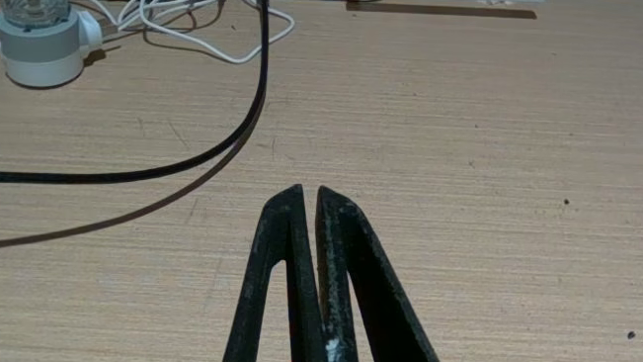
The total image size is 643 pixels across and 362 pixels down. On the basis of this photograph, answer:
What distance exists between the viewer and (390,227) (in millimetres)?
393

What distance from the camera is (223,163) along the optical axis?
41.8cm

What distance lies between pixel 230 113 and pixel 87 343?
0.670 ft

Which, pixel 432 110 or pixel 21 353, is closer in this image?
pixel 21 353

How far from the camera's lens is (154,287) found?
0.34 m

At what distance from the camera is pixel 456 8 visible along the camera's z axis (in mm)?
601

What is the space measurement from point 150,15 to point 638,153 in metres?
0.39

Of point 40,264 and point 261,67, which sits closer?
point 40,264

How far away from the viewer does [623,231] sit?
1.354ft

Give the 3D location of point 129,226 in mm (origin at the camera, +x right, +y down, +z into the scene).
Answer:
(-114, 27, 368)

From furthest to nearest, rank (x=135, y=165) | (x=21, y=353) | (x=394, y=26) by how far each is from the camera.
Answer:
1. (x=394, y=26)
2. (x=135, y=165)
3. (x=21, y=353)

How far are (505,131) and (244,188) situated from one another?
7.70 inches

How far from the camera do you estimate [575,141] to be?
1.557 ft

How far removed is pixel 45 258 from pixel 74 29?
7.38 inches

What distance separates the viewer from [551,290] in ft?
1.22

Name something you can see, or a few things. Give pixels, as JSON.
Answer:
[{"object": "ethernet cable", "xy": [37, 174]}]

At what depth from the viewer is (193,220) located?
378 millimetres

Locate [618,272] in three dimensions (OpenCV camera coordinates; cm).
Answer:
(17.1, 5.4, 38.7)
